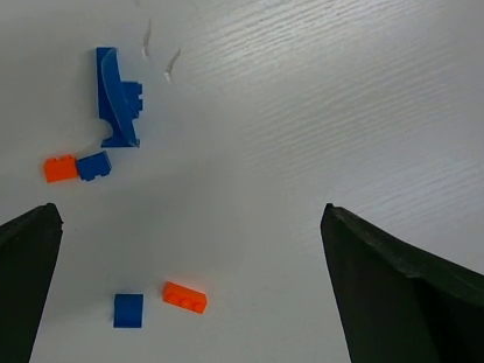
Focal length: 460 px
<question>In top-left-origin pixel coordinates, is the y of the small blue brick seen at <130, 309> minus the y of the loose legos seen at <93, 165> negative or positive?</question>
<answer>Positive</answer>
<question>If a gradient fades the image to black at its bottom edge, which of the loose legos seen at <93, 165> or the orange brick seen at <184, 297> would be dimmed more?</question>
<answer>The orange brick</answer>
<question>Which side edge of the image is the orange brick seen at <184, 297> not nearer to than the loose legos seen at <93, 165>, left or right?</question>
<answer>Left</answer>
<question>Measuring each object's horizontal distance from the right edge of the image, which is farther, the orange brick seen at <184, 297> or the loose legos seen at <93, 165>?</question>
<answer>The loose legos</answer>
